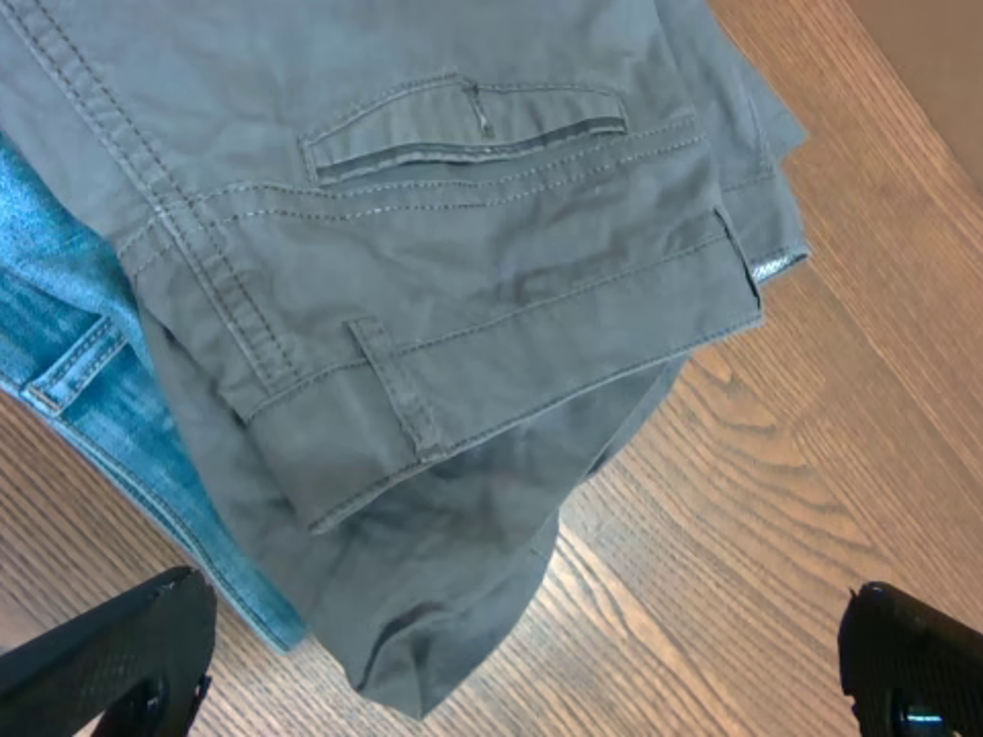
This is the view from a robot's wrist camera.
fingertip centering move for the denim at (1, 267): 16.2 cm to the left; 1.2 cm up
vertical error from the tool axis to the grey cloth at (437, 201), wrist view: 2.5 cm up
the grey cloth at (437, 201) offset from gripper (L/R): 3.1 cm to the left
